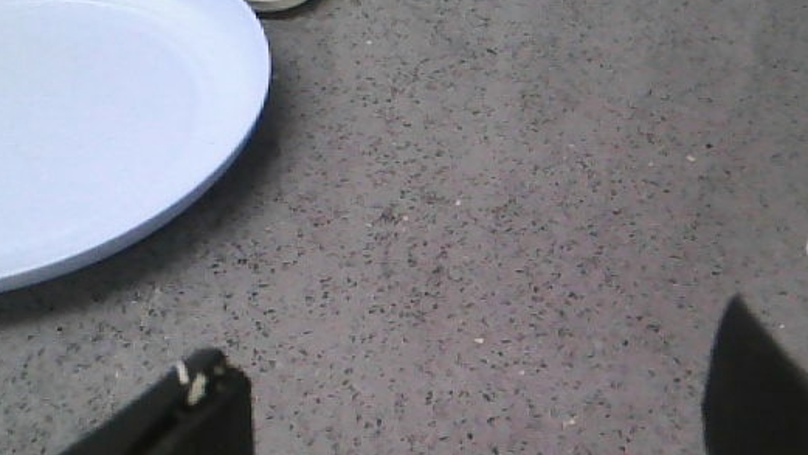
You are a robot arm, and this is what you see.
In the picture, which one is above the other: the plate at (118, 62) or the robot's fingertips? the plate at (118, 62)
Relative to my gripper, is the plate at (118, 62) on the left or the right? left
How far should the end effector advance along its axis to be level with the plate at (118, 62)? 281 millimetres
